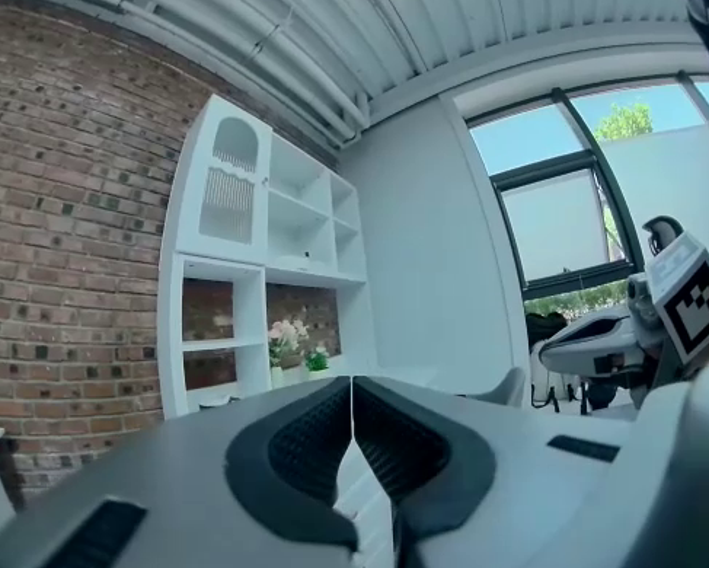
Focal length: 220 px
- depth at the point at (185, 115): 73.9 cm
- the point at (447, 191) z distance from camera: 132.8 cm
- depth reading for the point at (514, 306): 109.8 cm
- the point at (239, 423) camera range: 6.6 cm
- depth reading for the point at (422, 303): 133.6 cm
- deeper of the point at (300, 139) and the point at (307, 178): The point at (300, 139)
